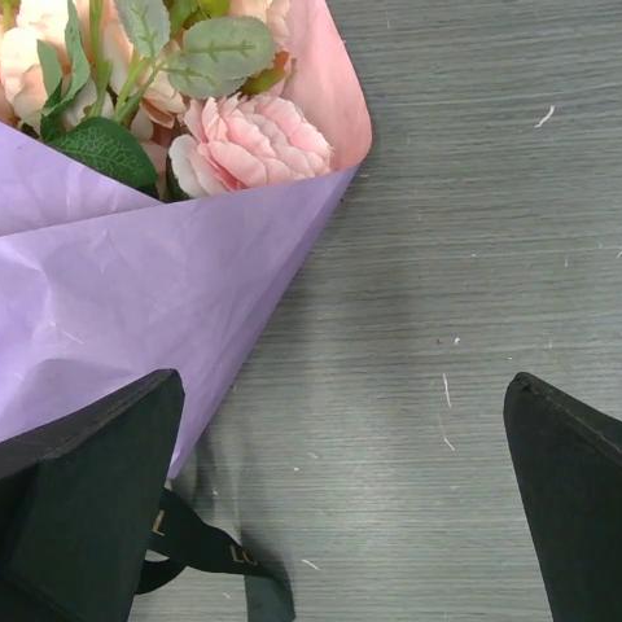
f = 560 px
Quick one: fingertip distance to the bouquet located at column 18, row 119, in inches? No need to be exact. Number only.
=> 7
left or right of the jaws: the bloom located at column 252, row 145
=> left
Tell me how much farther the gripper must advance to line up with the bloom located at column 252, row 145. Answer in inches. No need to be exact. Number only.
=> 4
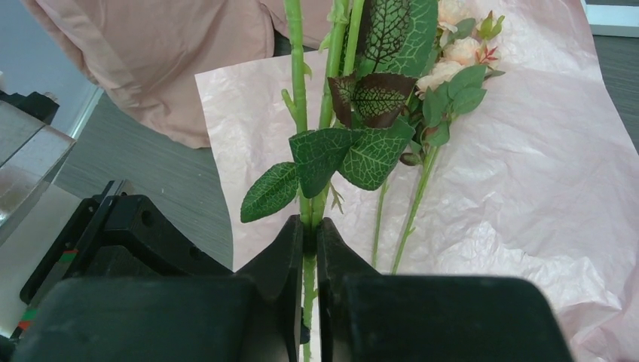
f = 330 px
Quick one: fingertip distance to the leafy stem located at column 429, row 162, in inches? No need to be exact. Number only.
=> 13
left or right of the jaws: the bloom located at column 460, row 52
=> right
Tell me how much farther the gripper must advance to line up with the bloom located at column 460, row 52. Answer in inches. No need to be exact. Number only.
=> 12
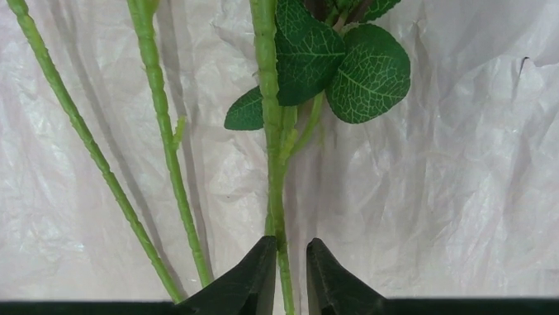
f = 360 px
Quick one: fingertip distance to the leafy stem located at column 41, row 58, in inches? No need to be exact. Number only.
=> 5
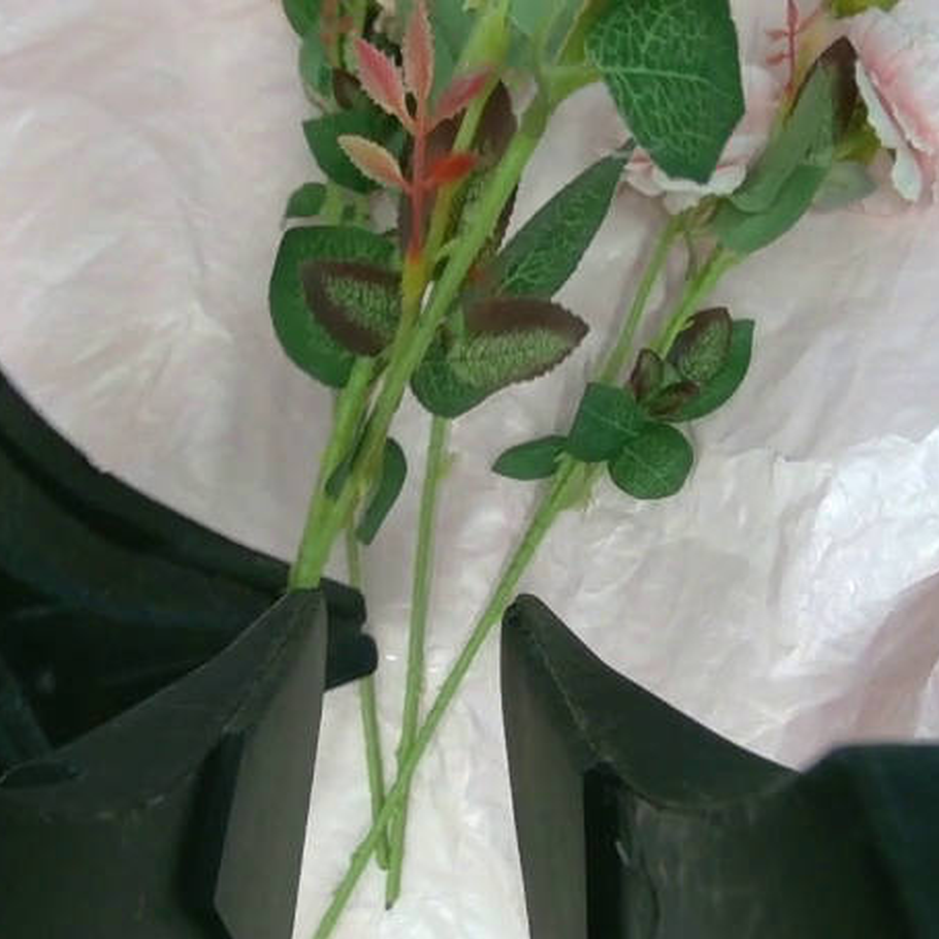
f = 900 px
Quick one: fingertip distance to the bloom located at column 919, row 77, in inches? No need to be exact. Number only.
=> 11
